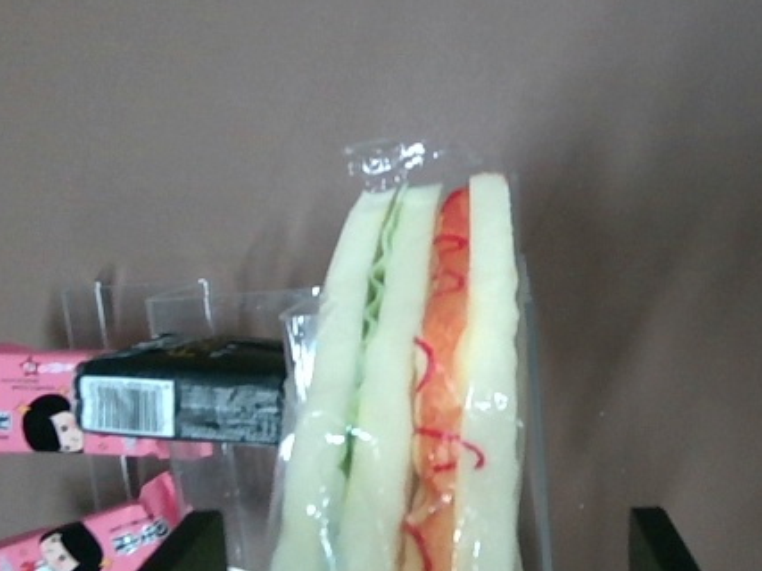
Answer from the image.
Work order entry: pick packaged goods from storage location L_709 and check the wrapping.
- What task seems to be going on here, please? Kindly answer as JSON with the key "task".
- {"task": "picking up packaged food items with a gripper"}
- by how far is the sandwich at (432, 511) above or below the gripper axis in the wrist cam image
No need to be exact.
- Up by 7 mm
- Checking: how far is the sandwich at (432, 511) from my camera right now? No need to be exact.
- About 141 mm
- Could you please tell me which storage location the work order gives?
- The work order gives storage location L_709.
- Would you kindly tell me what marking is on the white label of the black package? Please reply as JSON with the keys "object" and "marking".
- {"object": "black package", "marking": "barcode"}
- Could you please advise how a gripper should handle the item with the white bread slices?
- Grip it gently from the sides so that the soft bread and filling aren't squashed.
